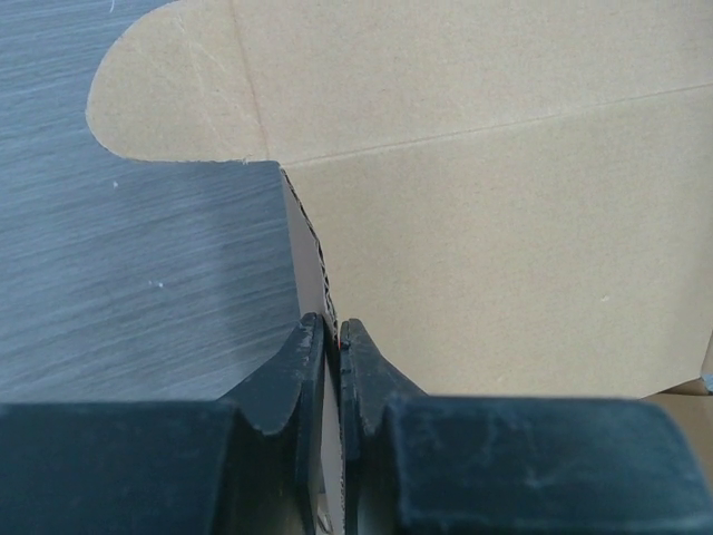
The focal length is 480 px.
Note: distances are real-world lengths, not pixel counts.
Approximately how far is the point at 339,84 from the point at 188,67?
54 mm

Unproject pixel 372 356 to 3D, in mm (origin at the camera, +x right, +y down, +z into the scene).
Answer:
(3, 20, 107)

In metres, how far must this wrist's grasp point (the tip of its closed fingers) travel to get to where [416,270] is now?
0.068

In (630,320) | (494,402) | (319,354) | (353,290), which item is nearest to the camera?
(494,402)

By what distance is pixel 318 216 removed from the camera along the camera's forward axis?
0.601ft

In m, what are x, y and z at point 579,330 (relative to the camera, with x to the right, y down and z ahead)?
(0.114, 0.032, 0.249)

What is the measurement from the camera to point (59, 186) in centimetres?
29.7

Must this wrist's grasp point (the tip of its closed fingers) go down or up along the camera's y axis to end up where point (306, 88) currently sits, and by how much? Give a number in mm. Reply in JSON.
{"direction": "up", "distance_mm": 84}

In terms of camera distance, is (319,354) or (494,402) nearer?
(494,402)

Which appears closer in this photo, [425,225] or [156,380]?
[425,225]

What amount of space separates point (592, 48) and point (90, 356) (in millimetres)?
307

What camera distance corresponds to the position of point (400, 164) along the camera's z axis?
190 mm

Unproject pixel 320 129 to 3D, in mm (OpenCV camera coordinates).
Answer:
(-14, -51, 178)

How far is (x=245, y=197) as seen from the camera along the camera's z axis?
1.063 feet

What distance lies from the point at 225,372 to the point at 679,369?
0.888 ft

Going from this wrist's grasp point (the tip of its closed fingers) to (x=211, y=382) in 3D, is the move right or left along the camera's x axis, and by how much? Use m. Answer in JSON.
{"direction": "left", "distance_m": 0.083}

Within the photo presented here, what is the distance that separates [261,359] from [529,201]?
0.616 ft

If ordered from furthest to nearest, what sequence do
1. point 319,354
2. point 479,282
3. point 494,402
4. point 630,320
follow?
point 630,320 > point 479,282 > point 319,354 > point 494,402

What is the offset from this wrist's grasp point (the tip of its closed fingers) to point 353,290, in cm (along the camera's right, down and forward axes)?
(0.7, -0.9, 4.7)

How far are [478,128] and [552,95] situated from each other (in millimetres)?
36

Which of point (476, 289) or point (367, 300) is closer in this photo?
point (367, 300)

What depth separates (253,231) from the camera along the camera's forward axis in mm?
321

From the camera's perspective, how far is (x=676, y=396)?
0.302m

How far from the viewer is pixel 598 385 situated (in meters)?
0.268

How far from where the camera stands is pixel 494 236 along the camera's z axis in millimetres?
215

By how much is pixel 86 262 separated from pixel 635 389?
0.337 m

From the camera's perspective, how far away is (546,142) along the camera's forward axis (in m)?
0.207
